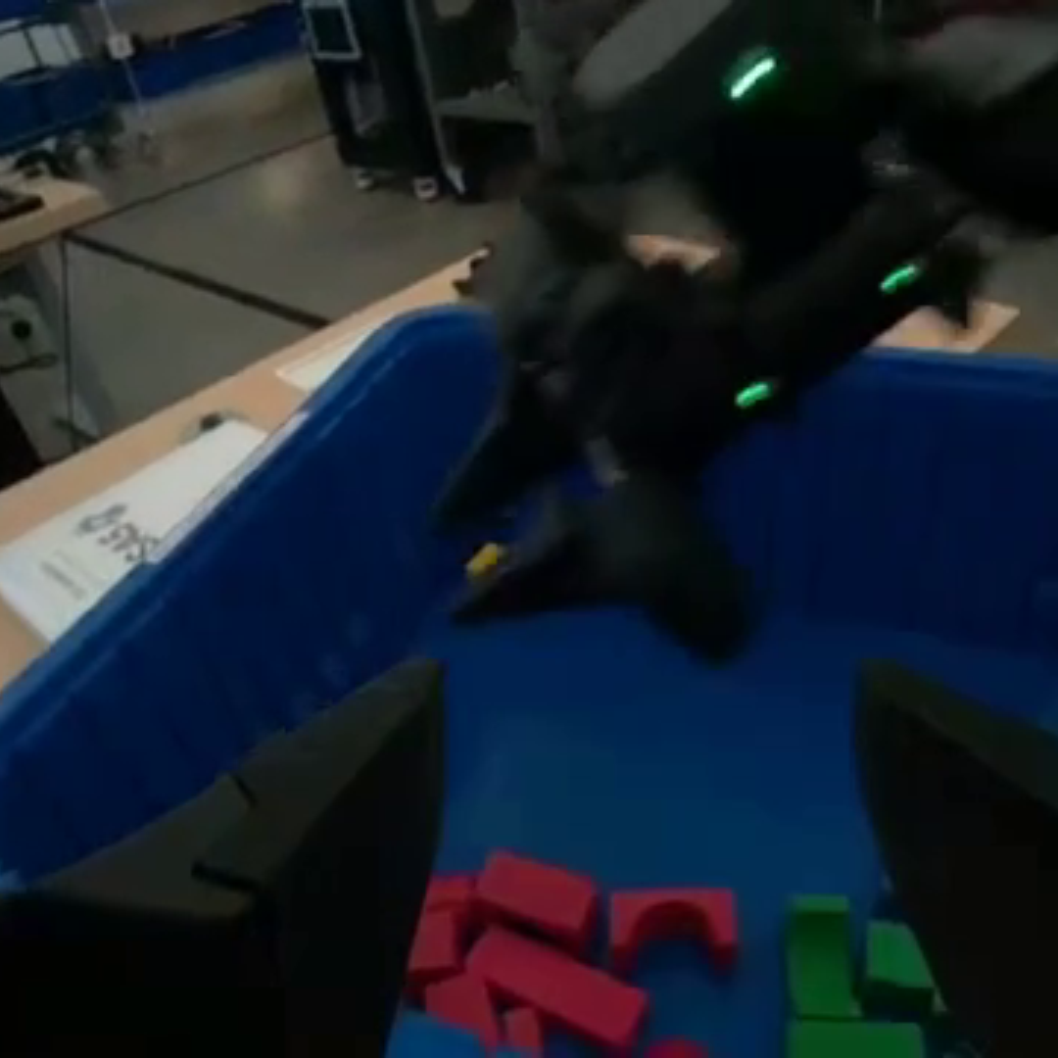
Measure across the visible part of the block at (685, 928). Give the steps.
Actual size ≈ 6.3 cm
Edge pixels: (609, 931), (735, 927)
Size in pixels = √((735 - 609)² + (931 - 927)²) = 126 px
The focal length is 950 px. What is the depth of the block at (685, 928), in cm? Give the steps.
Distance from the camera = focal length · actual size / size in pixels = 950 · 6.3 / 126 = 47.5 cm
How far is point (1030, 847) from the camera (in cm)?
7.4
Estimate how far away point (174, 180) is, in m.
4.355
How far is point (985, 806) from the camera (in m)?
0.080
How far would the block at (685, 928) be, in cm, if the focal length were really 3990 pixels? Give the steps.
Distance from the camera = focal length · actual size / size in pixels = 3990 · 6.3 / 126 = 199.5 cm
